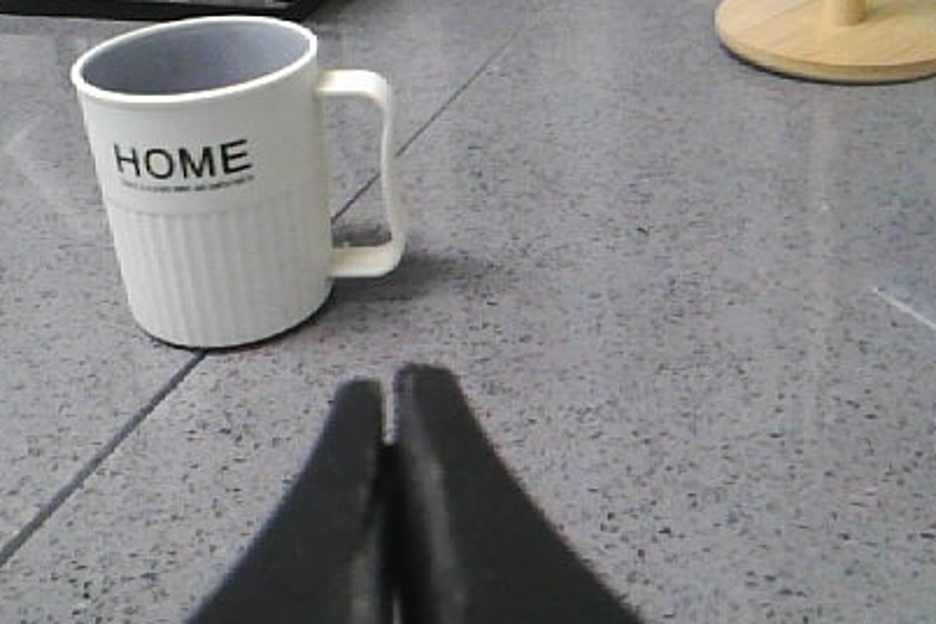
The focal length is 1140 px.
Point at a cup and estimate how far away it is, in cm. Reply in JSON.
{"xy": [199, 105], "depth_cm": 35.4}
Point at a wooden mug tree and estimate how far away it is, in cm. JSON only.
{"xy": [841, 26], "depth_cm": 60.7}
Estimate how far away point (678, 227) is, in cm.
45.5
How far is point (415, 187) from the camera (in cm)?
50.0
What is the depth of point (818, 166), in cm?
49.2
